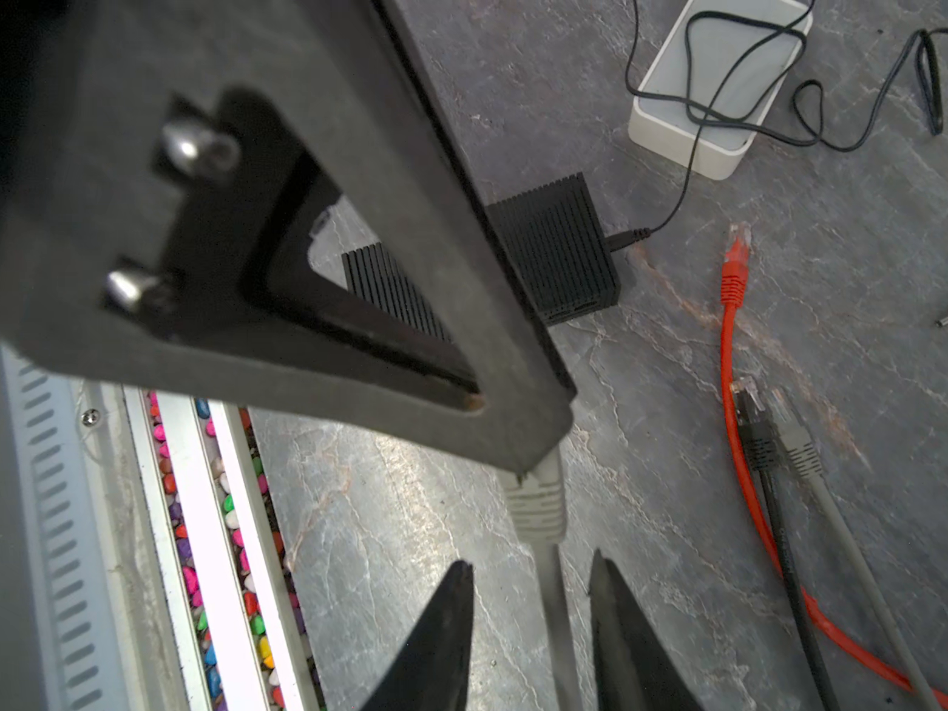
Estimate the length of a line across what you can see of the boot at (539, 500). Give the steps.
True size: about 1.2 cm
Endpoints: (506, 507), (564, 495)
Size in pixels = sqrt((564 - 506)^2 + (507 - 495)^2) = 59 px
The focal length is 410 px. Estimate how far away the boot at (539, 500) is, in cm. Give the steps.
Depth = focal length * true size / size in pixels = 410 * 1.2 / 59 = 8.3 cm
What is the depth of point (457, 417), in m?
0.070
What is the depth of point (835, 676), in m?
0.192
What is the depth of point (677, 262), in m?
0.236
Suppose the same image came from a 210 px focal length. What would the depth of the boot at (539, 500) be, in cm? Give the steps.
Depth = focal length * true size / size in pixels = 210 * 1.2 / 59 = 4.3 cm
